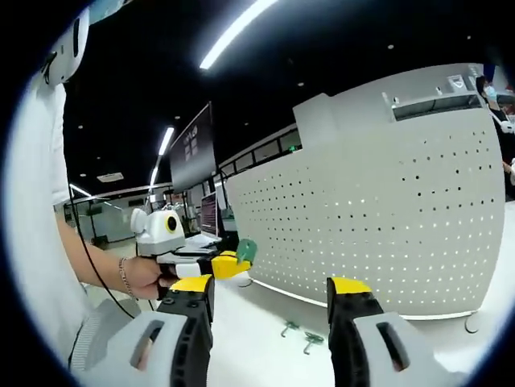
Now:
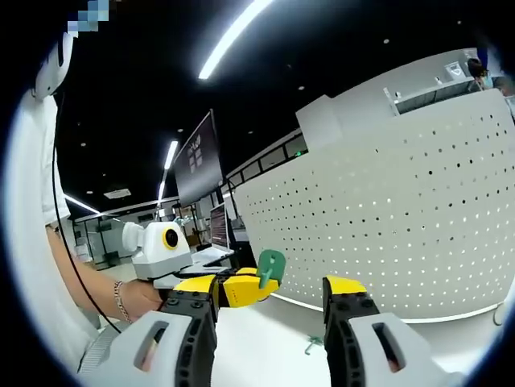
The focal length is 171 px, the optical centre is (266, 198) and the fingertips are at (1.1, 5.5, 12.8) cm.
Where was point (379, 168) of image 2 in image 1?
[369, 169]
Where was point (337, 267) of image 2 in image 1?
[323, 258]
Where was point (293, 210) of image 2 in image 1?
[285, 201]
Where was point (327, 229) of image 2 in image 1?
[315, 222]
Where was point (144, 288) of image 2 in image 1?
[147, 263]
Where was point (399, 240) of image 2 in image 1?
[383, 237]
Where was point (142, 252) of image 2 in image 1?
[147, 234]
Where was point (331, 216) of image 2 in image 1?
[320, 210]
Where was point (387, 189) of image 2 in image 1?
[375, 189]
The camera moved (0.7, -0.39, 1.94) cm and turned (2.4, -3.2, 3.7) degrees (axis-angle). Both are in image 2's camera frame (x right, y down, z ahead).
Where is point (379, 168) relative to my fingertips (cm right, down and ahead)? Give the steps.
In image 1: (369, 169)
Lens distortion: too large to triangulate
Estimated depth ~ 21.6 cm
Right of the camera ~ 17.1 cm
Down from the camera ~ -4.6 cm
From the fingertips = (right, down, depth) - fingertips = (17.1, -4.6, 21.6) - (1.1, 5.5, 12.8) = (16.0, -10.1, 8.8) cm
Would the fingertips close on that exact spot? no
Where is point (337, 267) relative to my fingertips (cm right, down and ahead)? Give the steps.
In image 1: (323, 258)
Lens distortion: too large to triangulate
Estimated depth ~ 30.3 cm
Right of the camera ~ 14.3 cm
Down from the camera ~ 14.0 cm
From the fingertips = (right, down, depth) - fingertips = (14.3, 14.0, 30.3) - (1.1, 5.5, 12.8) = (13.2, 8.5, 17.5) cm
Would the fingertips close on that exact spot? no
